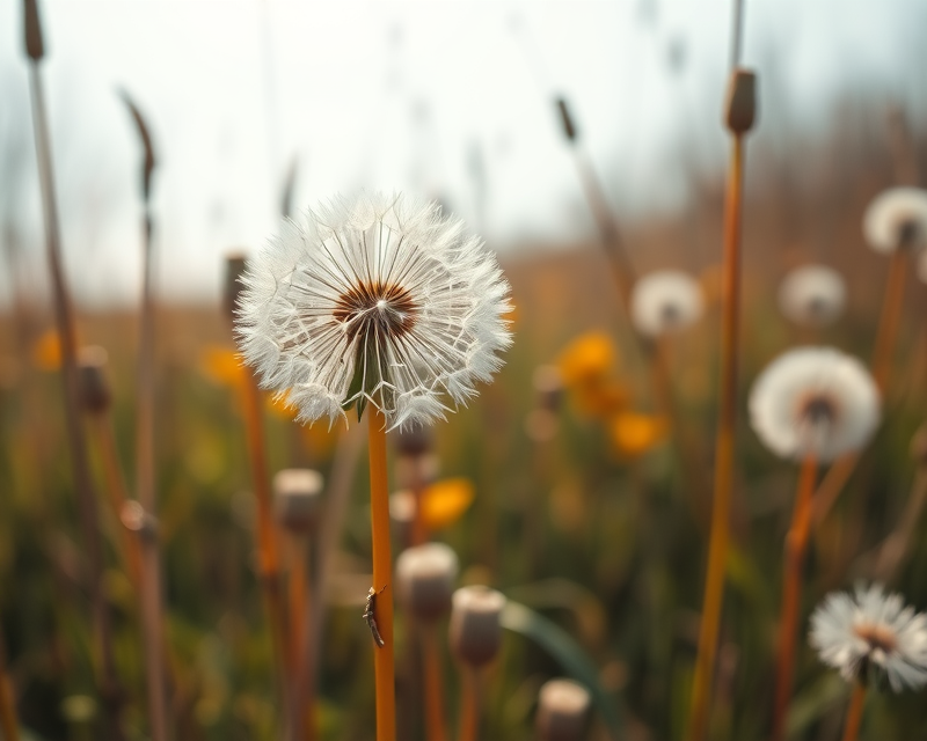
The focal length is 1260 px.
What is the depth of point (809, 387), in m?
0.347
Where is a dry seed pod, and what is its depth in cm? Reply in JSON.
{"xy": [476, 624], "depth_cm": 27.3}
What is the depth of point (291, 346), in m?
0.200
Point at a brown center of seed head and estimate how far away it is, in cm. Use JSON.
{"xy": [376, 309], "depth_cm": 19.0}
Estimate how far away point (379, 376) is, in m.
0.185
